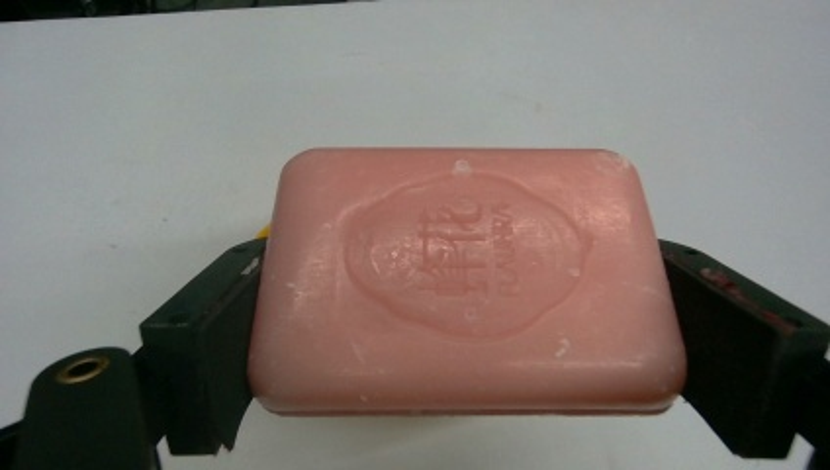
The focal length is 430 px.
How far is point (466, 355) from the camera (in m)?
0.070
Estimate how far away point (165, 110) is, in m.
0.255
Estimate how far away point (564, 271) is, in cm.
7.7
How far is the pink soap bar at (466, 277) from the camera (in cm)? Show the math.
Physical size ≈ 5.0 cm
Endpoints: (466, 149), (466, 412)
Apparent size = 412 - 149 = 263 px
Distance from the camera = focal length · physical size / apparent size = 430 · 5.0 / 263 = 8.2 cm
